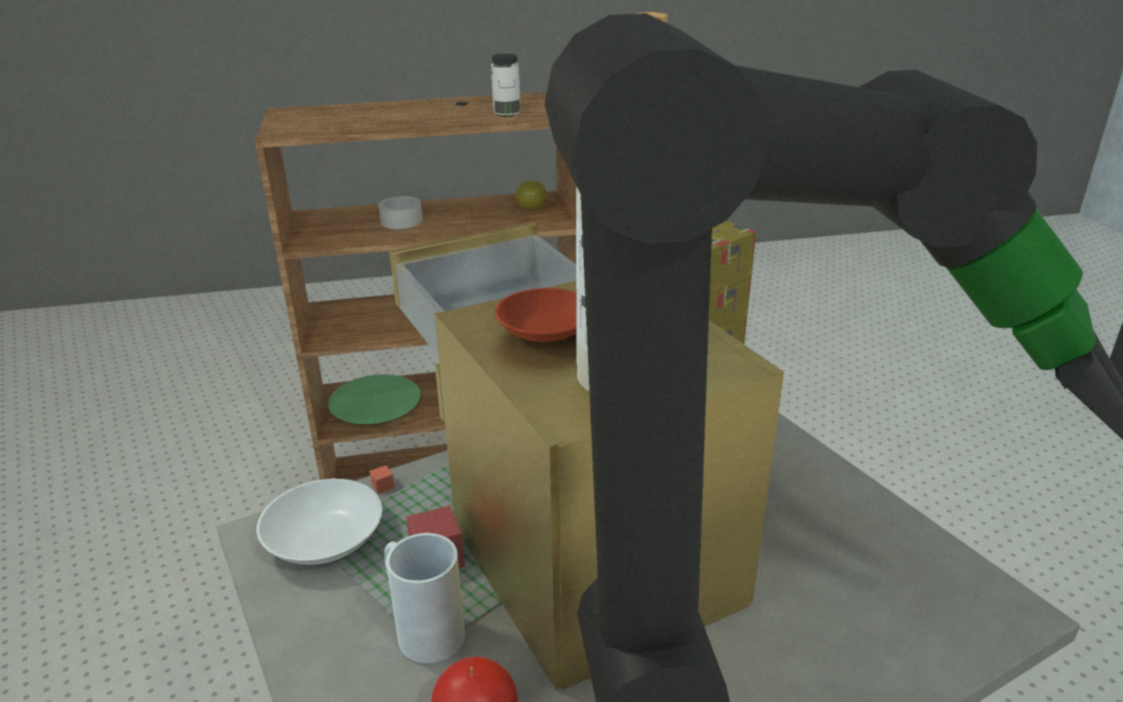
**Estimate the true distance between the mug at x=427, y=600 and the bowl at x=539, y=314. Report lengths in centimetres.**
30.7

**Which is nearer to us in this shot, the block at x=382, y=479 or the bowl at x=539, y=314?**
bowl

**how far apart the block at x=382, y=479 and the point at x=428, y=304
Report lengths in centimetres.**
25.7

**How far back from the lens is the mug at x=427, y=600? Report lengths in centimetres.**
84.2

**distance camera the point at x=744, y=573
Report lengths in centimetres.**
91.3

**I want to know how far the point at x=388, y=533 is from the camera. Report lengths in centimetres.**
105.6

